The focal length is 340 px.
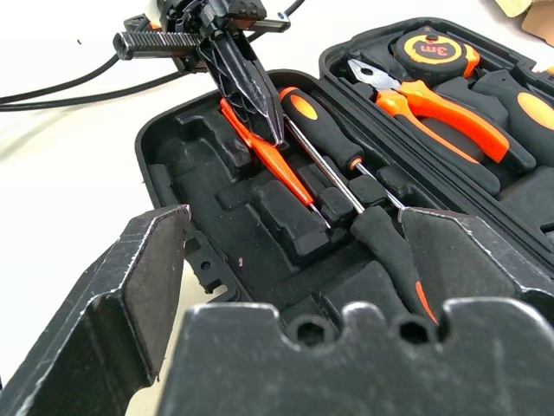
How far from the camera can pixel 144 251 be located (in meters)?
0.069

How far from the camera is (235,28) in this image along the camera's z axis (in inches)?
7.91

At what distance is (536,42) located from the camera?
32.7 centimetres

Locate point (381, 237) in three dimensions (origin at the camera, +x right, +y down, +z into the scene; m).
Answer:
(0.056, 0.016, 0.178)

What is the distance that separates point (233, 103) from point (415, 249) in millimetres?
156

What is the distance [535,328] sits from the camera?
1.89 inches

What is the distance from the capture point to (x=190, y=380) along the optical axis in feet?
0.140

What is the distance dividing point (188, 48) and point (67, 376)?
188 mm

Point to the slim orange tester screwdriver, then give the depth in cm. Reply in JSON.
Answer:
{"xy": [274, 161], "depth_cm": 21.2}

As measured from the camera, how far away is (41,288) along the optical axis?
0.630 feet

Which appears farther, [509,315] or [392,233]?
[392,233]

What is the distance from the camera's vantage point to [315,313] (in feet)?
0.540

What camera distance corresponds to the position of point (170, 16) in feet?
0.638

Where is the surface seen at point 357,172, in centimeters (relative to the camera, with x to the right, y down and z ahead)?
(5.3, -2.2, 21.8)

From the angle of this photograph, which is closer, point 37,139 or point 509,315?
point 509,315

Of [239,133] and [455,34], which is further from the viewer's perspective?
[455,34]

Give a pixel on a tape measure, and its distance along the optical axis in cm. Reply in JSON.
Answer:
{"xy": [432, 50], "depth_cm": 27.5}

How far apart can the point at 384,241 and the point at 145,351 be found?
0.453 feet

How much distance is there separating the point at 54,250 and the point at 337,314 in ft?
0.557
